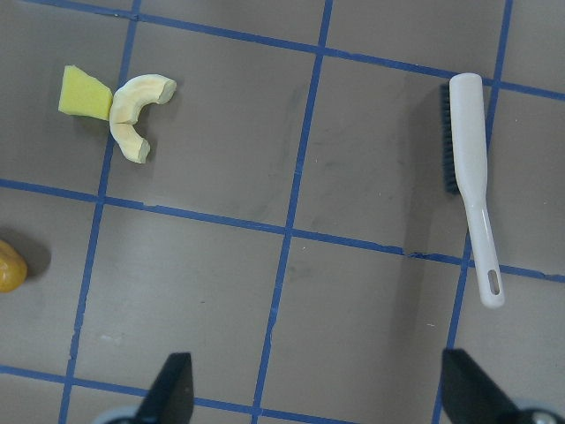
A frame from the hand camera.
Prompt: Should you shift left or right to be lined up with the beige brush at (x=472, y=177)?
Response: right

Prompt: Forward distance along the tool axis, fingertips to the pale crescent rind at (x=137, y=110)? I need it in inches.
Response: 14.4 inches

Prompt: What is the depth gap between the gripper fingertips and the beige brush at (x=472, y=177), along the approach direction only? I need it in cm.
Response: 33.9 centimeters

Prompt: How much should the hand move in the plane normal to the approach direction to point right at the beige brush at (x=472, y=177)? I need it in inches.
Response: 8.4 inches right; 2.7 inches up

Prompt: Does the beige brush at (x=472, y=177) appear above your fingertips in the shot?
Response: yes

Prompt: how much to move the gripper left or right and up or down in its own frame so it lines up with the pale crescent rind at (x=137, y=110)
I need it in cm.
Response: 19.7 centimeters left; 15.1 centimeters up

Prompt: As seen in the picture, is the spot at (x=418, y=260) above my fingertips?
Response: yes

